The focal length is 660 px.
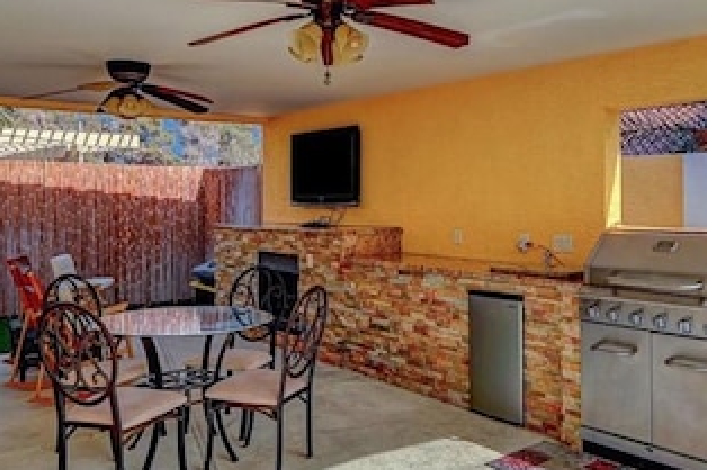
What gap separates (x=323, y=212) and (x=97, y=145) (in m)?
4.11

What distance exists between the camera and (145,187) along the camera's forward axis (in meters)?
9.60

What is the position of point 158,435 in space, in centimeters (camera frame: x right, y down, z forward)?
(-106, 111, 390)

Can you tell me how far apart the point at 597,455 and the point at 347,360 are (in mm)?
2536

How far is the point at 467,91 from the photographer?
545 centimetres

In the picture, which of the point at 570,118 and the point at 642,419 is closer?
the point at 642,419

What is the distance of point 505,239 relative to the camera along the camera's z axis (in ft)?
17.1

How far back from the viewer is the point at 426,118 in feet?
19.3

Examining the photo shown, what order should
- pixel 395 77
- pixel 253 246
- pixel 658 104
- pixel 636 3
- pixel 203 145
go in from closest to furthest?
pixel 636 3 < pixel 658 104 < pixel 395 77 < pixel 253 246 < pixel 203 145

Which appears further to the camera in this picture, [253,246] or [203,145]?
[203,145]

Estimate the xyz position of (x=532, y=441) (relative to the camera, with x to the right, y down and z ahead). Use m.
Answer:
(1.10, 1.25, 4.00)

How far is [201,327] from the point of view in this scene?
411 cm

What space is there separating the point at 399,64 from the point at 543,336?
2254 mm

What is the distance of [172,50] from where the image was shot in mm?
4667

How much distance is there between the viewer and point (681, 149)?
23.2 ft

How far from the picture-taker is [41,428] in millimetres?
4558

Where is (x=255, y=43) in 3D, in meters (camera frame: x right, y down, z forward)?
(-0.63, -1.27, 4.42)

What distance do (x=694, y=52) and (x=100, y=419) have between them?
3.92 m

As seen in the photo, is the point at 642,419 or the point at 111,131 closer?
the point at 642,419

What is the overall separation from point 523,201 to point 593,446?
75.4 inches

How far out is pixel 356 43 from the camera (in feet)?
9.93

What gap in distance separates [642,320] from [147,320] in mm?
2992

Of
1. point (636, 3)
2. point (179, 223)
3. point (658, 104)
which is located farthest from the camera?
point (179, 223)
